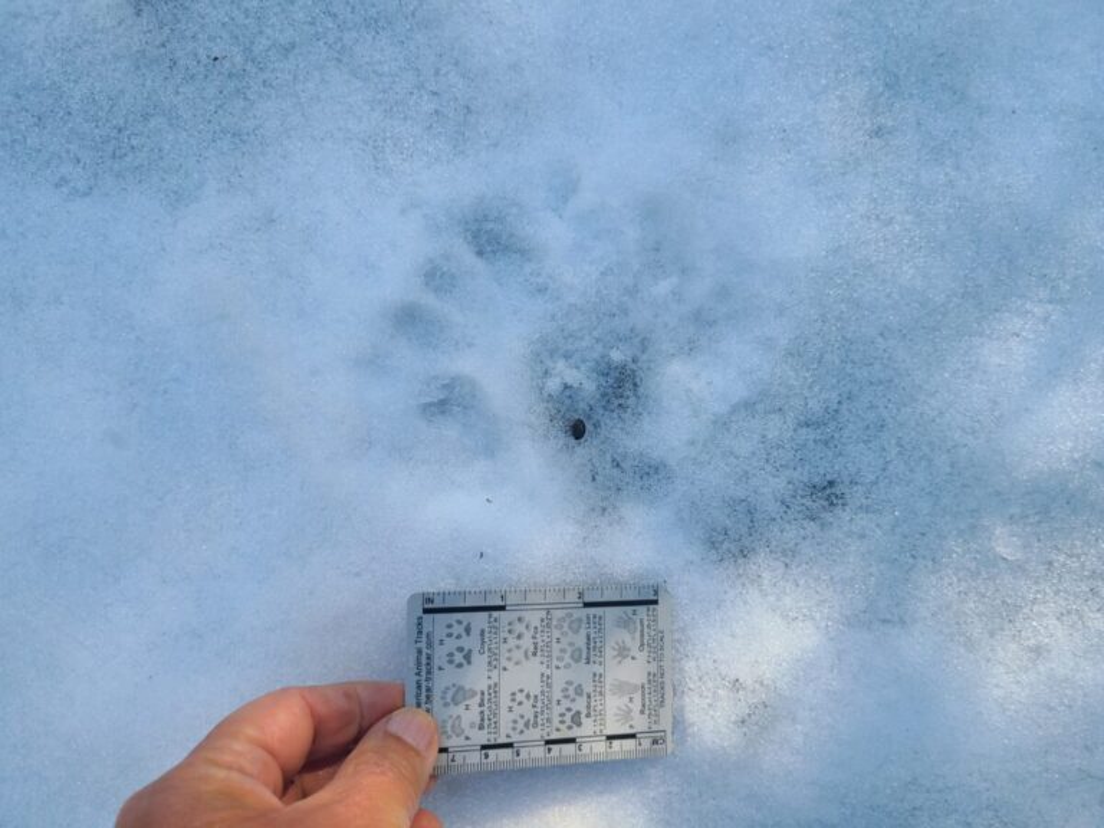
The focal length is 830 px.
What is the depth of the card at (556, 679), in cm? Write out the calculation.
Edge pixels: (407, 684), (674, 684)
True span ≈ 8.3 cm
Apparent span = 674 − 407 = 267 px
Depth = focal length × true span / apparent span = 830 × 8.3 / 267 = 25.8 cm
